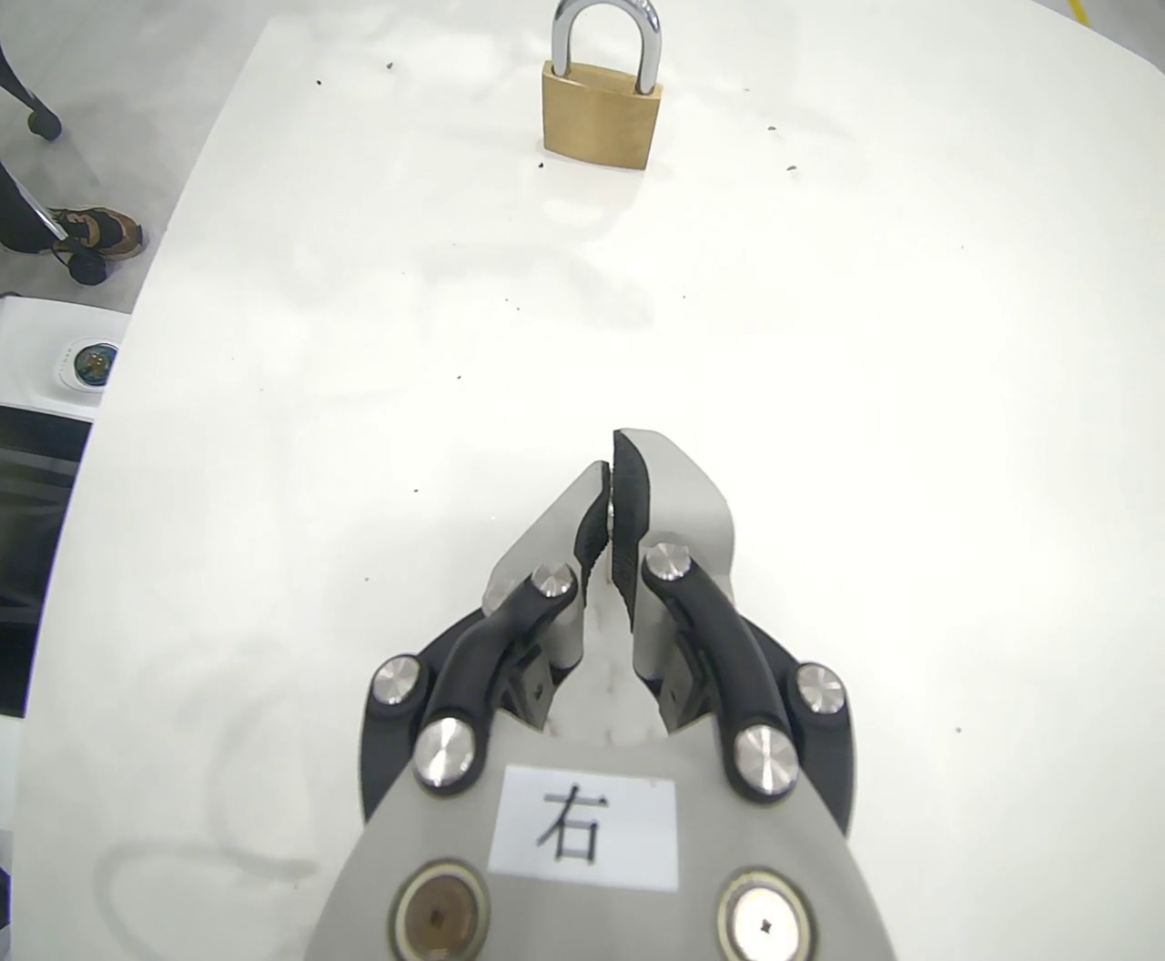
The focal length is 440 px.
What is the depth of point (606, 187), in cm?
17.9
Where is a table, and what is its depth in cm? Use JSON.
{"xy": [909, 364], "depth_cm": 17.0}
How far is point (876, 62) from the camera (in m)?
0.213
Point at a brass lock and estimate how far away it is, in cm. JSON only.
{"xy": [601, 118], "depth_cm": 16.7}
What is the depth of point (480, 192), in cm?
17.5
